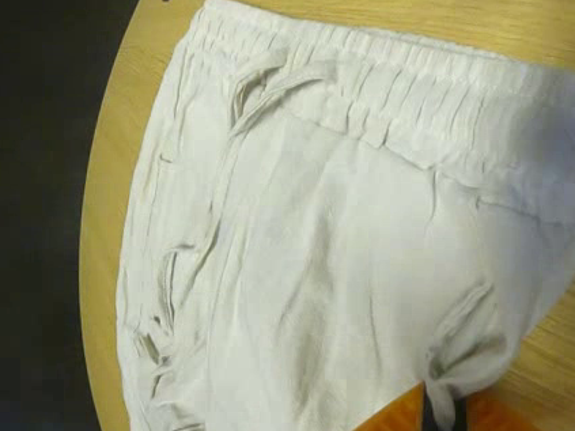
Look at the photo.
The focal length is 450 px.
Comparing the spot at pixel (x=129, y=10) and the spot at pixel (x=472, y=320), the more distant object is the spot at pixel (x=129, y=10).
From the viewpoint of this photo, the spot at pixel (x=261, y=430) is 20.9 cm away.
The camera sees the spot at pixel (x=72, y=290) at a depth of 59.3 cm.
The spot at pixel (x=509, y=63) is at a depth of 11.3 cm.
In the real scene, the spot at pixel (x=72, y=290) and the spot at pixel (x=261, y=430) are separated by 49.4 cm, point to point.
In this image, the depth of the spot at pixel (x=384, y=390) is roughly 14.7 cm.
